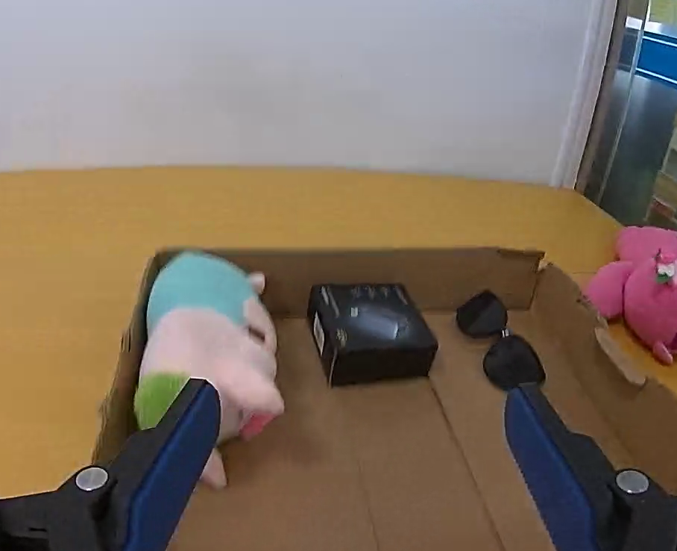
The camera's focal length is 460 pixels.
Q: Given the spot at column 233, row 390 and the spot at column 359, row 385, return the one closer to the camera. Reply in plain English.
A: the spot at column 233, row 390
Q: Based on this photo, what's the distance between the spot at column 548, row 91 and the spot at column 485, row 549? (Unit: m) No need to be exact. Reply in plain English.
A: Approximately 0.94m.
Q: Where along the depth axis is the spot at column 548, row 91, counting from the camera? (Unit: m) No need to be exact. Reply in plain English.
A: About 0.89m from the camera.
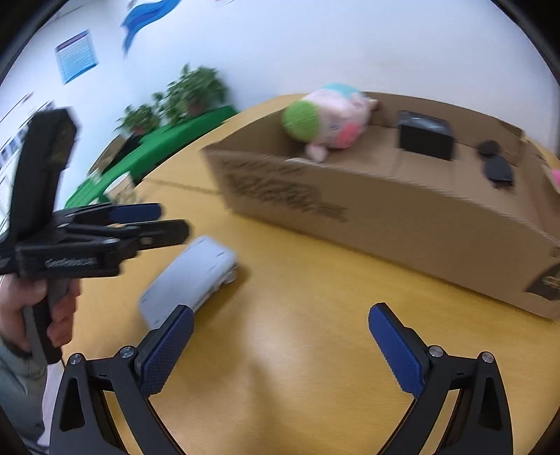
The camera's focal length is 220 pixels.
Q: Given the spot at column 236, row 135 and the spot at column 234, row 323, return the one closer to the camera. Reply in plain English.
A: the spot at column 234, row 323
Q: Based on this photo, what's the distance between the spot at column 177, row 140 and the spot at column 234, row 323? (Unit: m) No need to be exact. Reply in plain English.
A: Approximately 1.06m.
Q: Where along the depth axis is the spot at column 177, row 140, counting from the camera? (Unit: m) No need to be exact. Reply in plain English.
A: About 0.91m from the camera.
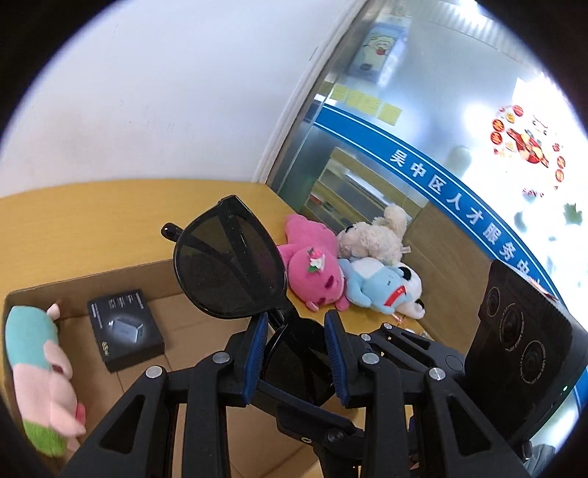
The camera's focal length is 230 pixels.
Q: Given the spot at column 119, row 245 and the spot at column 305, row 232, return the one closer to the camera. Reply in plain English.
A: the spot at column 119, row 245
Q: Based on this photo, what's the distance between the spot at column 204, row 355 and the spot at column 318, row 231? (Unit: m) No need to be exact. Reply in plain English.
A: Approximately 0.42m.
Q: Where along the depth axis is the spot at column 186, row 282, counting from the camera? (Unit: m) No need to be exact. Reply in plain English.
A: About 0.11m from the camera.
